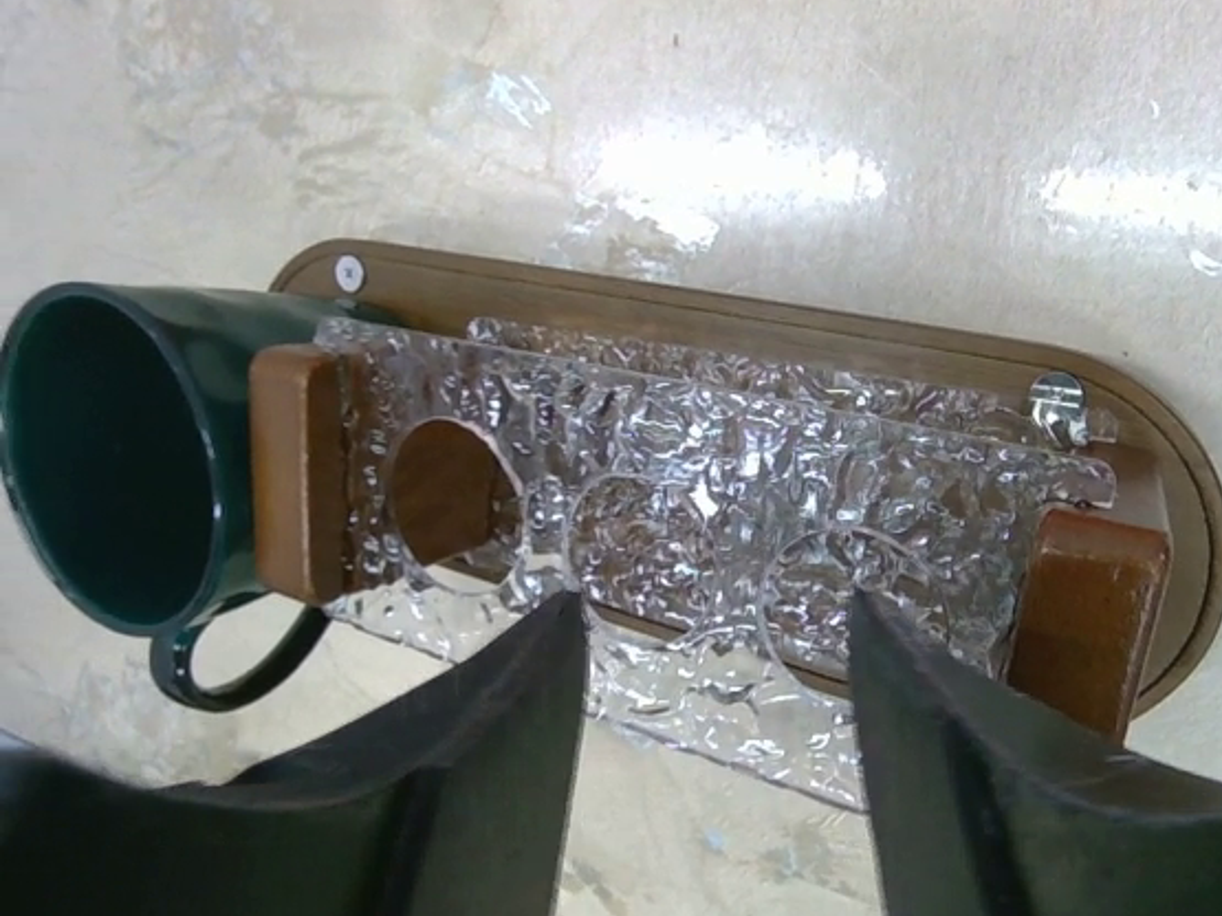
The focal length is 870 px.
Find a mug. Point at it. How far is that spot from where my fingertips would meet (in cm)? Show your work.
Where the fingertips would meet: at (713, 611), depth: about 14.9 cm
Mug: at (124, 382), depth: about 24.7 cm
Forward = object depth - fingertip depth = 24.7 - 14.9 = 9.8 cm
Right of the fingertips: about -17.1 cm
Down from the fingertips: about -5.4 cm
Straight-line distance = sqrt(forward^2 + right^2 + down^2) = sqrt(9.8^2 + (-17.1)^2 + (-5.4)^2) = 20.4 cm
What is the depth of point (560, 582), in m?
0.182
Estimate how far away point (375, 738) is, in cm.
8.4
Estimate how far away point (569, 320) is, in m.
0.249
